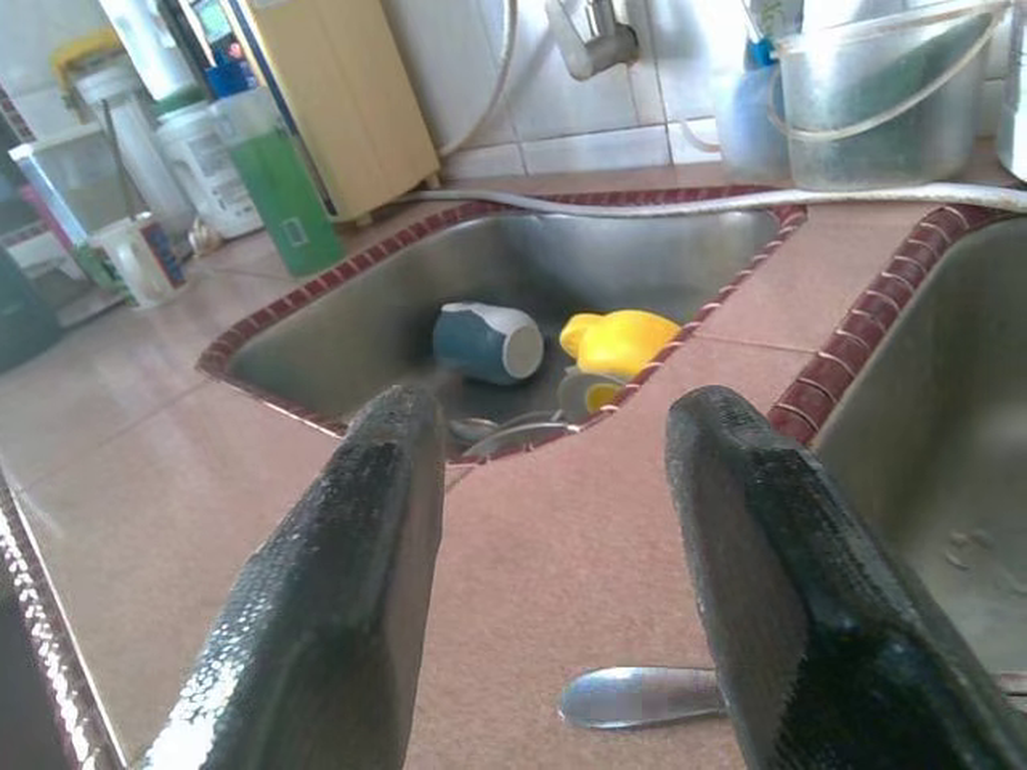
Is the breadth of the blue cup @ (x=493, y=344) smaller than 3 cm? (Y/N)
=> N.
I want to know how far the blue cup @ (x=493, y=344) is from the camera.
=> Estimated at 61.9 cm.
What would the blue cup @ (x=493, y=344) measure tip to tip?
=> Roughly 11.3 cm.
